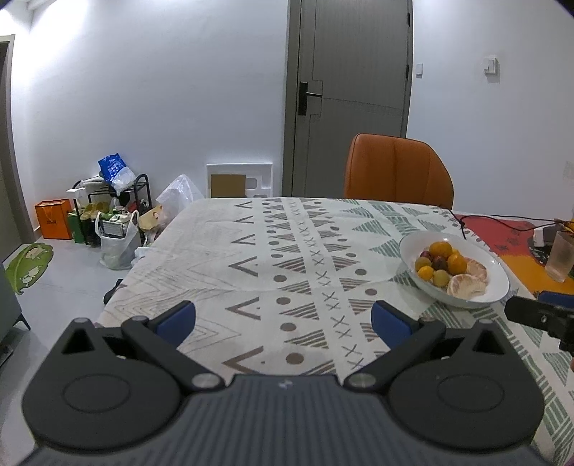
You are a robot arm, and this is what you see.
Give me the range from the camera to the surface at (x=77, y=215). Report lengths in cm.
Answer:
162.6 cm
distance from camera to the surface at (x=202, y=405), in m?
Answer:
0.049 m
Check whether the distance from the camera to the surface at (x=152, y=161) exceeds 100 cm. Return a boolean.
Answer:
true
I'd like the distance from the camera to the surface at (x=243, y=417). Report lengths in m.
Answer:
0.047 m
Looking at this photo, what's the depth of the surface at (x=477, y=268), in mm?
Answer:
368 mm
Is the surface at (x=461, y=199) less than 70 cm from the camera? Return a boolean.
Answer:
false
